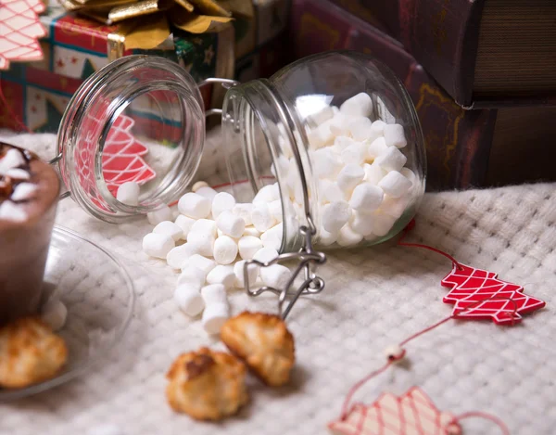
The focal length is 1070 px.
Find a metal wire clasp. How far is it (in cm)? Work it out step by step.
Position in the image: (303, 265)
Edge pixels: (249, 295), (318, 251)
Apparent size = √((318 − 249)² + (295 − 251)²) = 82 px
True size ≈ 4.3 cm
Distance = focal length × true size ÷ apparent size = 1070 × 4.3 ÷ 82 = 56.1 cm
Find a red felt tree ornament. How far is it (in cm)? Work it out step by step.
Position in the image: (481, 291)
Edge pixels: (398, 243), (529, 312)
Apparent size = √((529 − 398)² + (312 − 243)²) = 148 px
True size ≈ 8.0 cm
Distance = focal length × true size ÷ apparent size = 1070 × 8.0 ÷ 148 = 57.8 cm
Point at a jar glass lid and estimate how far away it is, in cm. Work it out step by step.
Position in the image: (131, 135)
Edge pixels: (88, 211), (173, 63)
Apparent size = √((173 − 88)² + (211 − 63)²) = 171 px
True size ≈ 10.2 cm
Distance = focal length × true size ÷ apparent size = 1070 × 10.2 ÷ 171 = 63.8 cm
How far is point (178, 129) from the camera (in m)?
0.666
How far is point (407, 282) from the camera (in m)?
0.595
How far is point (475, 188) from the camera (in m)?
0.629
